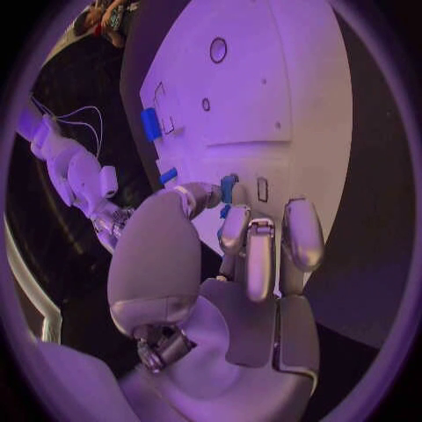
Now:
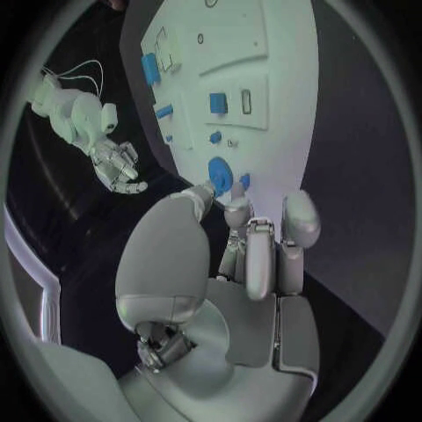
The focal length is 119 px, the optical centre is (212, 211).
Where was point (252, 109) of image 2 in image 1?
[269, 198]
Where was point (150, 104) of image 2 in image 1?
[153, 158]
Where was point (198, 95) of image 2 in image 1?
[205, 167]
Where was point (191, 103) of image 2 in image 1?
[197, 173]
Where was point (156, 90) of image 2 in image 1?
[158, 146]
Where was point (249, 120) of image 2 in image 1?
[264, 208]
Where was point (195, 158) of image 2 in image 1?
[203, 222]
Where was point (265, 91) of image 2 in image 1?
[286, 182]
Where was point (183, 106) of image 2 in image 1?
[189, 173]
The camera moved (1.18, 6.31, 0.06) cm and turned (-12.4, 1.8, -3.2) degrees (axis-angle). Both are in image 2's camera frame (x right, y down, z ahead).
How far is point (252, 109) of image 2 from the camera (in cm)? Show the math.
Same point in image 1: (269, 198)
Lens distortion: too large to triangulate
Estimated depth ≈ 11.6 cm
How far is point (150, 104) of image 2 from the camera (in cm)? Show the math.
Same point in image 1: (153, 158)
Lens distortion: too large to triangulate
Estimated depth ≈ 30.8 cm
